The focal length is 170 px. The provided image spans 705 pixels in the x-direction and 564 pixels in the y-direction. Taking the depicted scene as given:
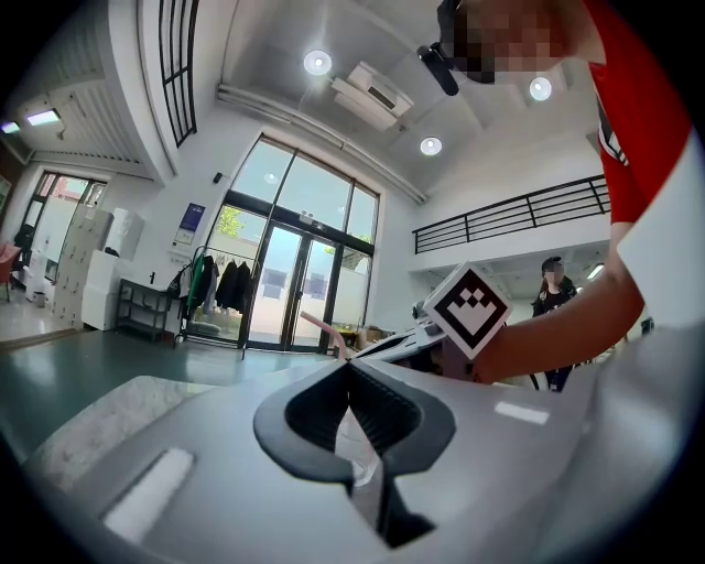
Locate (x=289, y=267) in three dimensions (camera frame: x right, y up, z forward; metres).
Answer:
(-1.148, 0.227, 3.050)

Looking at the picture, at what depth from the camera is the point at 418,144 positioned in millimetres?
3747

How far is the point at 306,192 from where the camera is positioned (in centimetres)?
335.5

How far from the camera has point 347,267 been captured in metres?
3.764

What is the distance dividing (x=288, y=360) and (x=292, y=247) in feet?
6.735

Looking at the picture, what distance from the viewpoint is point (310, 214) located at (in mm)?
3305

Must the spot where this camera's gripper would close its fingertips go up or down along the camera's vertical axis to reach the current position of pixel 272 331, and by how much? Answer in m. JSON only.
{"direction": "down", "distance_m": 0.891}

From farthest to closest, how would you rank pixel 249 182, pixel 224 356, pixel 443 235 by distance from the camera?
1. pixel 443 235
2. pixel 249 182
3. pixel 224 356

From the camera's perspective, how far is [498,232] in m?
2.796

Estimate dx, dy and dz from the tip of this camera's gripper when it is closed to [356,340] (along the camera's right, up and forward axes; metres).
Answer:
(0.135, -1.279, 3.333)

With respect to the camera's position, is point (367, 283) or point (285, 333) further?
point (367, 283)

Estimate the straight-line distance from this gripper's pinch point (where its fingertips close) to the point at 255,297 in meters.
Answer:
3.038

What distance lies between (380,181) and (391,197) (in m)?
0.556

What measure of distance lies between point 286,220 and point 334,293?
1756mm

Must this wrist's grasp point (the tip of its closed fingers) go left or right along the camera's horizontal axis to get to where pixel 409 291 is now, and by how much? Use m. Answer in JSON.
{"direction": "right", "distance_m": 1.647}

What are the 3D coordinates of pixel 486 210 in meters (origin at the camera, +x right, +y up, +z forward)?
(3.106, 1.552, 3.002)

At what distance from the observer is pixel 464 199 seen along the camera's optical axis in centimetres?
347.8

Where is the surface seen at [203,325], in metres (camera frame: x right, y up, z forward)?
(-2.378, -0.758, 2.139)

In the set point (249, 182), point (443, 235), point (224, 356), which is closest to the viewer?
point (224, 356)

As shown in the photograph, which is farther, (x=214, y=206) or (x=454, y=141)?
(x=454, y=141)

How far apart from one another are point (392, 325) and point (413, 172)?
4.938m

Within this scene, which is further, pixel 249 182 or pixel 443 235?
pixel 443 235

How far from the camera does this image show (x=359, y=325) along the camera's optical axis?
380.8 centimetres

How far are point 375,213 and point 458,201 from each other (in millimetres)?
2258

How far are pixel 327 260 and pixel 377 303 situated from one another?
4.918 ft

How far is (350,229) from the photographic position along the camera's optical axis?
3.898 meters

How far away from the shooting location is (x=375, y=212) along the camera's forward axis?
4.387m
